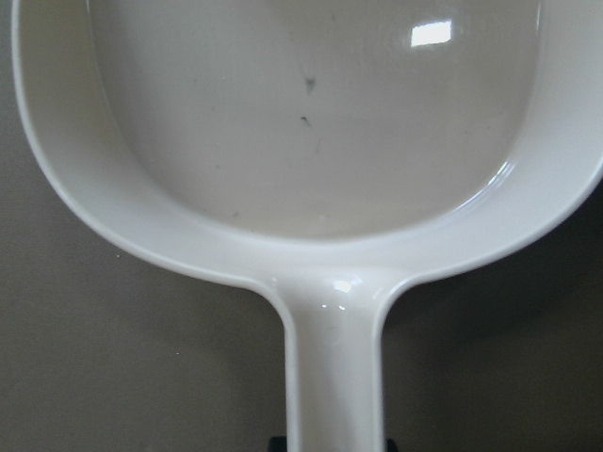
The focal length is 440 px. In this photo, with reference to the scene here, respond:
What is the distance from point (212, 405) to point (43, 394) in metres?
0.076

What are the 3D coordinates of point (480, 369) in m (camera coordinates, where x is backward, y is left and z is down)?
(-0.195, -0.079, 0.063)

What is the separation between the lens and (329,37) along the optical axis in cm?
19.6

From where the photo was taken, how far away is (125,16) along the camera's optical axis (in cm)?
19.5

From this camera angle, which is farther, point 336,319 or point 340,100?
point 340,100

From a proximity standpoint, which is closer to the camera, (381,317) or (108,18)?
(381,317)

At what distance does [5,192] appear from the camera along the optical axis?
19.7cm

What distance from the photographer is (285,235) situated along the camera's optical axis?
19.2 centimetres

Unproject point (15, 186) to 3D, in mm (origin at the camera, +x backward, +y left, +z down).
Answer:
(-197, 129, -19)

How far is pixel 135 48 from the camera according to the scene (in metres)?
0.195

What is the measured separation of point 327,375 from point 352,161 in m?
0.097

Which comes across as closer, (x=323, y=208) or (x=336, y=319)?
(x=336, y=319)

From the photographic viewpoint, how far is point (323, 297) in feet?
0.465

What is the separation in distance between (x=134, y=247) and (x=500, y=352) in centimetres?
16.0

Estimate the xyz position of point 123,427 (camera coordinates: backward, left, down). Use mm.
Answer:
(-194, 79, 89)

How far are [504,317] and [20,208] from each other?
22.3cm

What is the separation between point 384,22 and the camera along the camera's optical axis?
19.6 cm

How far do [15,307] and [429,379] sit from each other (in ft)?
0.615

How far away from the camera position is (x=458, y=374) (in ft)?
0.638

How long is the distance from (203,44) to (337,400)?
158 millimetres

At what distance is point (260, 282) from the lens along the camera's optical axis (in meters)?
0.143
